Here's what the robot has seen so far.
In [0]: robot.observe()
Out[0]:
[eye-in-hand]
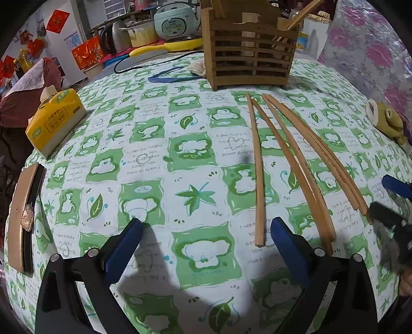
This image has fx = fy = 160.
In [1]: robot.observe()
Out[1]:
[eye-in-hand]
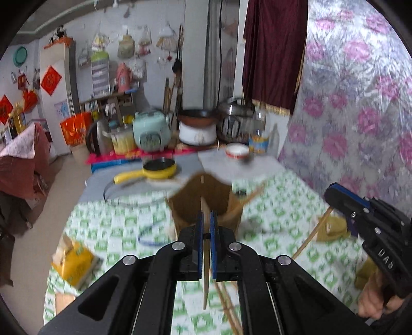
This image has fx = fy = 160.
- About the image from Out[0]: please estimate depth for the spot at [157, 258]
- 10.0 cm
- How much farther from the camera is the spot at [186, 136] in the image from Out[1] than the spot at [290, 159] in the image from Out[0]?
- 73.2 cm
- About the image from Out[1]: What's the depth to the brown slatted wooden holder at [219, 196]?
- 36.0 cm
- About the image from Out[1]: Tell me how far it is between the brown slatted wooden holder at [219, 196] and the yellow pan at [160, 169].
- 37.4 cm
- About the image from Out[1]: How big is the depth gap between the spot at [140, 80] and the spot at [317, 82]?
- 135.3 cm
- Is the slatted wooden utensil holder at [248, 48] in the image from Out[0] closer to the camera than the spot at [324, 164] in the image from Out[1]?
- yep
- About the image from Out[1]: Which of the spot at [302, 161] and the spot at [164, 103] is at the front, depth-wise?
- the spot at [302, 161]
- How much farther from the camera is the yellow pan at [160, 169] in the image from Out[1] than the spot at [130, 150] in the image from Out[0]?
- 49.0 cm
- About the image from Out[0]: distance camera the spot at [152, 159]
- 15.0 cm
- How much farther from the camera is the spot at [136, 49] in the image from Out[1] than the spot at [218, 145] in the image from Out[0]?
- 134.2 cm
